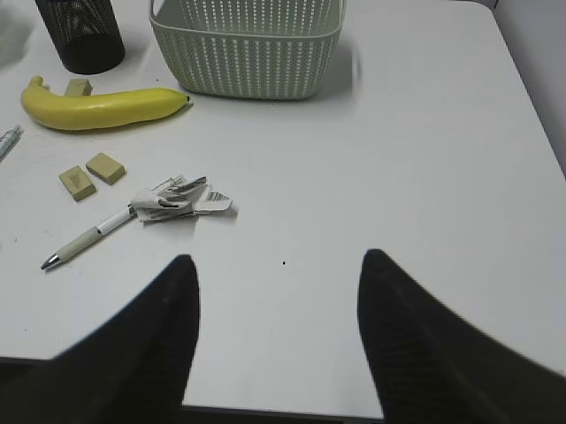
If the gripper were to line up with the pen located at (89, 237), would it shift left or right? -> left
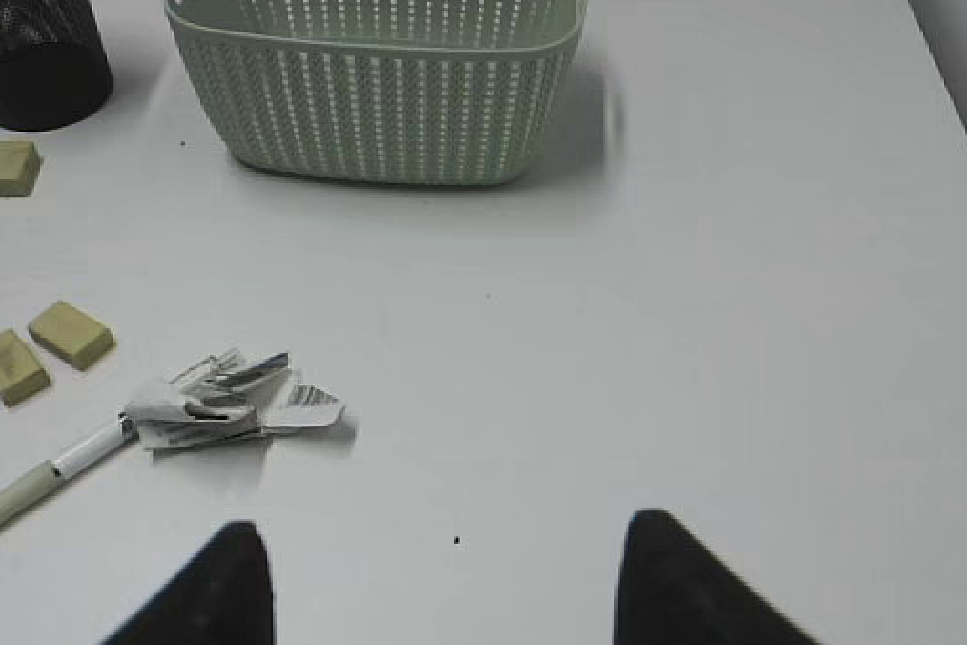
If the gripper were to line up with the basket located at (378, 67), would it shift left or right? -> left
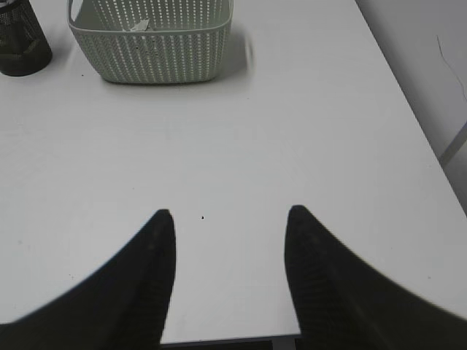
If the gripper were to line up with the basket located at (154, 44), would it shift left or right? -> left
